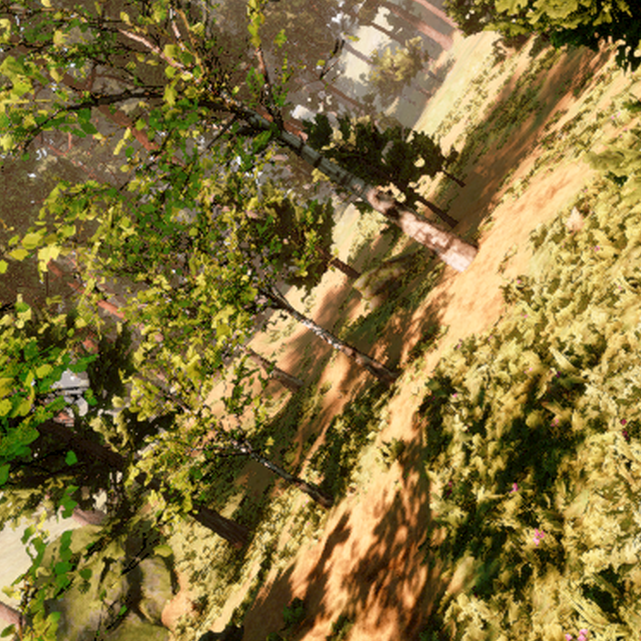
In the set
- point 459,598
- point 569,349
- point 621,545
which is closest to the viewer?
point 621,545

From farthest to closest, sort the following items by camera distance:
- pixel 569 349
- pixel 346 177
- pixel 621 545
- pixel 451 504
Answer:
pixel 346 177, pixel 451 504, pixel 569 349, pixel 621 545

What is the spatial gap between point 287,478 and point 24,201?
132 ft

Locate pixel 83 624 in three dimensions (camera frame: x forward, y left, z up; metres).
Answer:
(18.73, 7.60, -9.73)

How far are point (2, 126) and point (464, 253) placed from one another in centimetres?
1045

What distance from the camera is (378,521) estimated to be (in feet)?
35.2

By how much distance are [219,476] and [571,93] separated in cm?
1858

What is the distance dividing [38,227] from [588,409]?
148 feet

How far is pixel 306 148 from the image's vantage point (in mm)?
13619

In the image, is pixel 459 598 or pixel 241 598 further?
pixel 241 598

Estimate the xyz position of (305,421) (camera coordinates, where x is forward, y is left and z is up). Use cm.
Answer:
(2008, 51, -357)

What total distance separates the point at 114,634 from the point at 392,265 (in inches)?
624

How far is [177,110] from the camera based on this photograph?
11572mm

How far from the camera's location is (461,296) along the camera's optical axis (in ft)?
43.4

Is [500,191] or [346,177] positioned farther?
[500,191]

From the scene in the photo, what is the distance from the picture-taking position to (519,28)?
6.77 ft

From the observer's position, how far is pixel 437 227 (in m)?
14.1

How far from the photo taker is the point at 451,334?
12415mm

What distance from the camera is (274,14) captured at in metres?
54.0

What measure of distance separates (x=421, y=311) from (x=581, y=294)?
7.27 metres

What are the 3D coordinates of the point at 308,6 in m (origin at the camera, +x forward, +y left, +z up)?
(57.47, 1.21, 34.22)

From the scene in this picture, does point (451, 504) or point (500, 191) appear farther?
point (500, 191)

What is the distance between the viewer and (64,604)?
19492 mm
